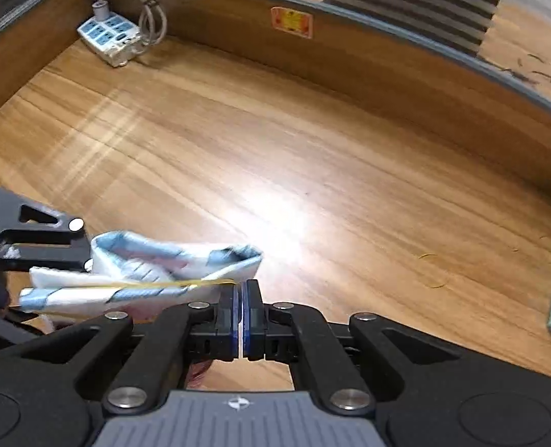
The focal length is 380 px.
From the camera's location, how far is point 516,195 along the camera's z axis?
1.507ft

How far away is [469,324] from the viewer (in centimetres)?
38.2

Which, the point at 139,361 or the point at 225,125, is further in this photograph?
the point at 225,125

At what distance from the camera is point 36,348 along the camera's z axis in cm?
6.6

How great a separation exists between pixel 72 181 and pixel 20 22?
376mm

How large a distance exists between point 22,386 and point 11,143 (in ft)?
2.09

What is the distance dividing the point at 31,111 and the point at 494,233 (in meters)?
0.76

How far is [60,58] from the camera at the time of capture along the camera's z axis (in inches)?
24.51

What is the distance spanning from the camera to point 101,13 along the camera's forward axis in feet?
2.07

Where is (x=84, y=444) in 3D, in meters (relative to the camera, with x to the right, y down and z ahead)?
(-0.027, 0.033, 0.043)

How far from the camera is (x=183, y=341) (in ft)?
0.27

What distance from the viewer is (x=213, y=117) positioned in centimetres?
52.1

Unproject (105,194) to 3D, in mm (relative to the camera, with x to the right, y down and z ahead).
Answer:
(-222, -36, 463)

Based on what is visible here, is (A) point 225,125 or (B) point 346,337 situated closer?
(B) point 346,337

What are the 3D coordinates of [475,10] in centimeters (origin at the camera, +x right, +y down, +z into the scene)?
(24.1, -24.2, 34.8)

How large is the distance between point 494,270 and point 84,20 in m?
0.86

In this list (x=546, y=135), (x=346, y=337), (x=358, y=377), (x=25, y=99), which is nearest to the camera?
(x=358, y=377)

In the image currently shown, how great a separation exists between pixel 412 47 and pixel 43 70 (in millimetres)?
674

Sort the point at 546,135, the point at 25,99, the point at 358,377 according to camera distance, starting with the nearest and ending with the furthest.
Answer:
the point at 358,377
the point at 546,135
the point at 25,99

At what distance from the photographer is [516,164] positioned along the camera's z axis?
18.23 inches

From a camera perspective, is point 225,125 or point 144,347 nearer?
point 144,347

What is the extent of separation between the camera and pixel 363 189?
0.47 meters

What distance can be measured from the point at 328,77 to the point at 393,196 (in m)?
0.21
